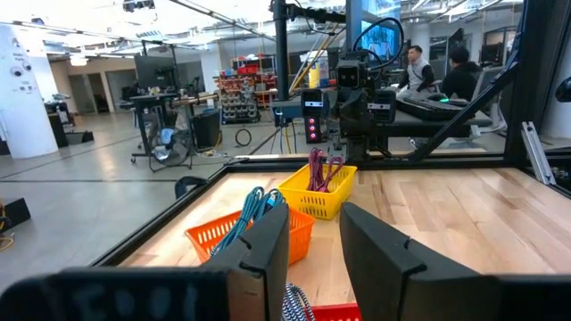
1. What distance separates the point at (453, 182) from the camera? Report lengths in metres. Answer in a sentence.
Along the camera's viewing axis, the point at (453, 182) is 0.66 m out.
2. distance from camera to the point at (186, 46)? Report lengths in metres. Answer in a sentence.
The point at (186, 46) appears at a camera distance of 4.95 m.
3. What's the range from the camera to the point at (358, 171)? Report lengths in metres. Answer in a sentence.
The estimated depth of the point at (358, 171) from the camera is 0.78 m.
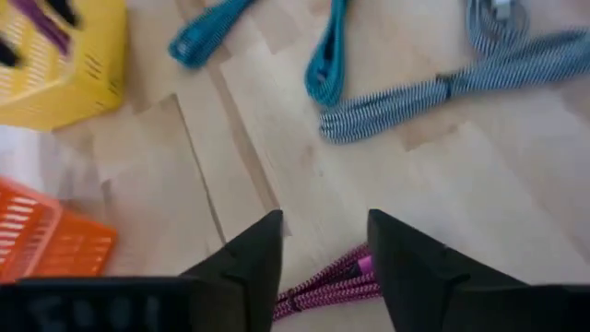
4. What distance separates the point at (378, 265) from the camera? Report lengths in metres. Answer in a sentence.
Along the camera's viewing axis, the point at (378, 265) is 0.09 m out.
5. distance from camera to the point at (301, 61)? Report lengths in metres. Answer in a sentence.
The point at (301, 61) appears at a camera distance of 0.23 m.
6. What's the range from the camera to the point at (566, 273)? Report lengths in metres. Answer in a sentence.
The estimated depth of the point at (566, 273) from the camera is 0.14 m.
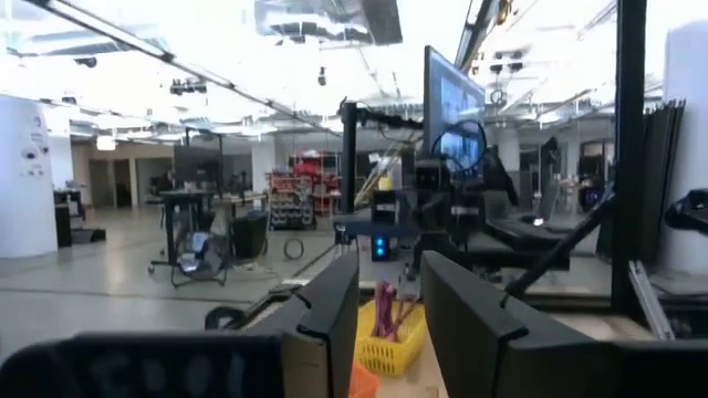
7. What distance separates the point at (323, 189) from the camera? Report lengths in metres. Answer in a sentence.
Along the camera's viewing axis, the point at (323, 189) is 5.14 m out.
8. distance from camera to the point at (118, 234)? Report lengths in metres. Answer in a sentence.
The point at (118, 234) appears at a camera distance of 5.58 m.
9. What's the range from the camera to the point at (306, 213)? Report lengths in metres. Answer in a sentence.
The estimated depth of the point at (306, 213) from the camera is 5.08 m.
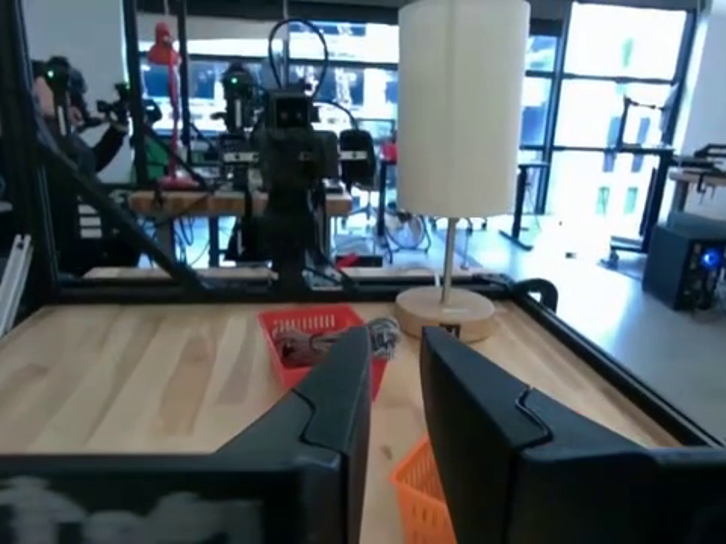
10. What distance separates the point at (649, 34) from the camera? Report lengths in metres. Answer in a sentence.
Along the camera's viewing axis, the point at (649, 34) is 4.01 m out.
11. distance from camera to the point at (144, 372)? Report lengths in metres. Answer in a sentence.
The point at (144, 372) appears at a camera distance of 0.54 m.
12. What's the range from the camera to the point at (6, 392)? Report lengths in metres. Answer in a sentence.
The estimated depth of the point at (6, 392) from the camera is 0.49 m.
